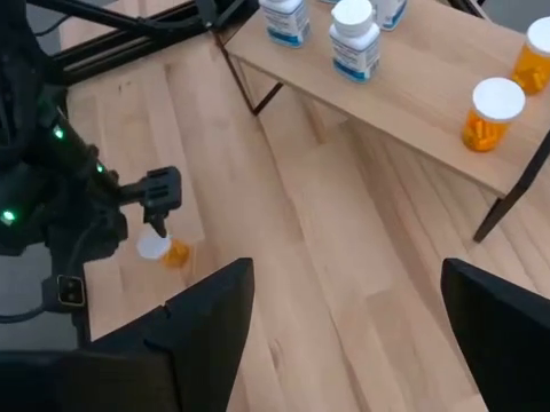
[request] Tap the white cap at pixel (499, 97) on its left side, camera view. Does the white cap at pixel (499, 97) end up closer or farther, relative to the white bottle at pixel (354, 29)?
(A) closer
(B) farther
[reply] B
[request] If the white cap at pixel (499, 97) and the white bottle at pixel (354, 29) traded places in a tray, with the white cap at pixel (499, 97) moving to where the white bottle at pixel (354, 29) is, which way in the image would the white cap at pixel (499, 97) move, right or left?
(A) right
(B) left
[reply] B
